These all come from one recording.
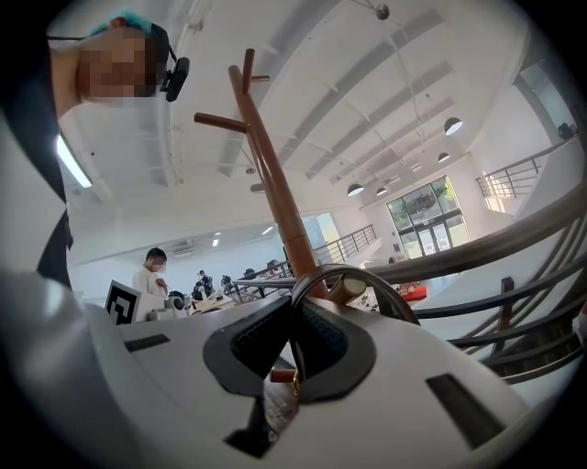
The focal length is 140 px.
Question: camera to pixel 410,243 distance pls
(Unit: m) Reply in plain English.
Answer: The depth is 5.14 metres.

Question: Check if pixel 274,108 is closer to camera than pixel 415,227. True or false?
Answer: True.

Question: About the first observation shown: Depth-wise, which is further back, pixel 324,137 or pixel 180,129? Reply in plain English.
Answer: That's pixel 324,137.

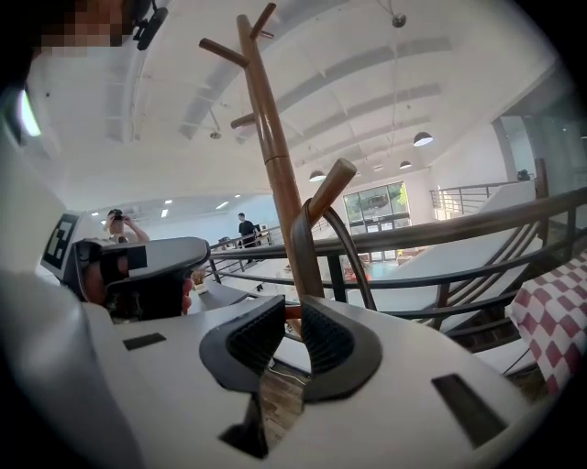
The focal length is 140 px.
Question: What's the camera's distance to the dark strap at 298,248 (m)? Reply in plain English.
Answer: Around 0.13 metres.

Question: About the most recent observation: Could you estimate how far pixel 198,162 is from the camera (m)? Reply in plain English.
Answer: Roughly 2.83 metres.

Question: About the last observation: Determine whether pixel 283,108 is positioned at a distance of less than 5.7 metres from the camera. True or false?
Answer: True.

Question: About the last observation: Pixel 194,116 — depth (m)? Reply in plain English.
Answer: Its depth is about 1.90 metres.

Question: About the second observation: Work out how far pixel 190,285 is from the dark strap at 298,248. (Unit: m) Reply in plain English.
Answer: Roughly 0.12 metres in a straight line.

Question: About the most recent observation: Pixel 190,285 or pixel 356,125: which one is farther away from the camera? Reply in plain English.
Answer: Pixel 356,125.

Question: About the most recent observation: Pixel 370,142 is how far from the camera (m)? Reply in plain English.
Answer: About 4.08 metres from the camera.

